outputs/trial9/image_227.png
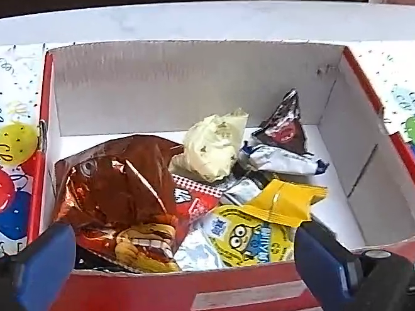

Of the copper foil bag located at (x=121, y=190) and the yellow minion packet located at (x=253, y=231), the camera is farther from the yellow minion packet.
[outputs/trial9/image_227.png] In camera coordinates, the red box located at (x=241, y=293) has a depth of 29.3 cm.
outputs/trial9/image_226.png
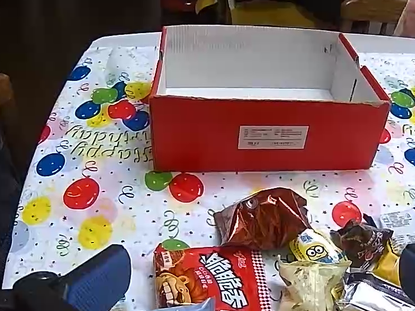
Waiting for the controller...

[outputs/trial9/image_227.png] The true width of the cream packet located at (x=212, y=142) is 5.1 cm.
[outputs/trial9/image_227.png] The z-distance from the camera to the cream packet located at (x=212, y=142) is 41.4 cm.
